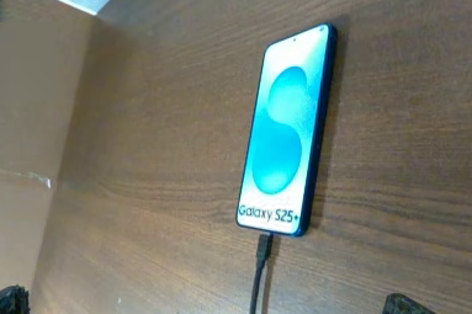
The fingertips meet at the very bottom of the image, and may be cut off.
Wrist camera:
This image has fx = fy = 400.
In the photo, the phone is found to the right of the gripper.
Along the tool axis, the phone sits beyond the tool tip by 22.6 cm.
